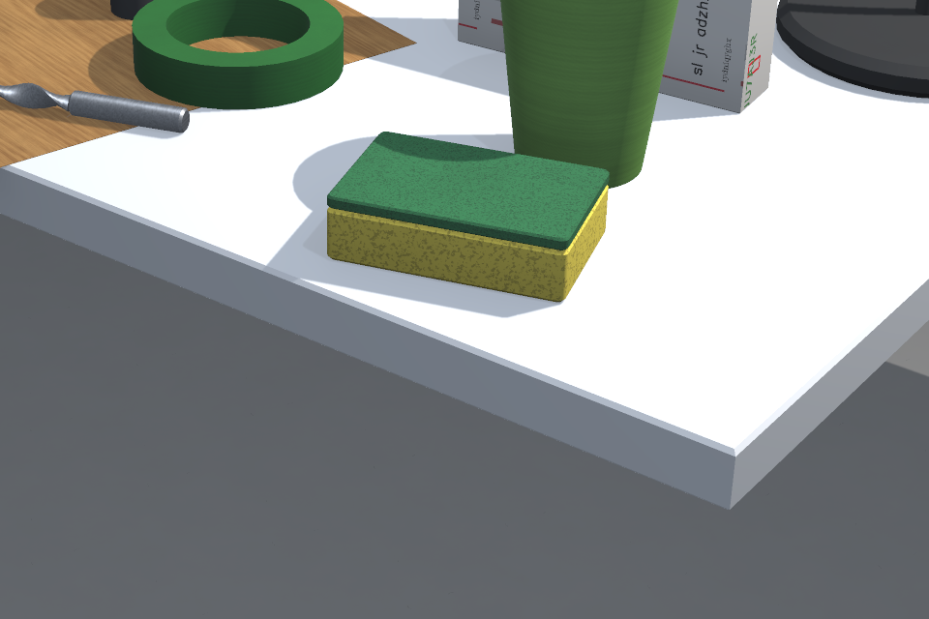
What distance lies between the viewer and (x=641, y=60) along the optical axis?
1.028 metres

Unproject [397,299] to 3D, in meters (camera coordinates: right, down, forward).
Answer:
(-0.030, -0.004, 0.970)

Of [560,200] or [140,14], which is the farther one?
[140,14]

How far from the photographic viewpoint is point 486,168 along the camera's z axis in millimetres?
1009

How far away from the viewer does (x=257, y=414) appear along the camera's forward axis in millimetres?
2266

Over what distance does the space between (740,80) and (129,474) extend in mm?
1169

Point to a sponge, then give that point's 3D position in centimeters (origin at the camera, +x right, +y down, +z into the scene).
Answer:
[468, 216], at (0.2, -4.1, 96.9)

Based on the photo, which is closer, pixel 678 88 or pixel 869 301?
pixel 869 301

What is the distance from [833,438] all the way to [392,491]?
0.462m

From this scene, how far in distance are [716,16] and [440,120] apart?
0.493ft

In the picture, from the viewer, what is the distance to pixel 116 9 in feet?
4.021

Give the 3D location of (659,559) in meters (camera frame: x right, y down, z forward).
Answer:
(0.183, 0.235, 2.073)

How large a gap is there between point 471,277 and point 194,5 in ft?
0.984

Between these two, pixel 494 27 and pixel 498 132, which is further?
pixel 494 27

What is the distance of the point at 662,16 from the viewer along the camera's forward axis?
102.3 cm

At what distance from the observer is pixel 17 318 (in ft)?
7.924

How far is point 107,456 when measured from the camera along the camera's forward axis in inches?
86.35

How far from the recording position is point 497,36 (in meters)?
1.198
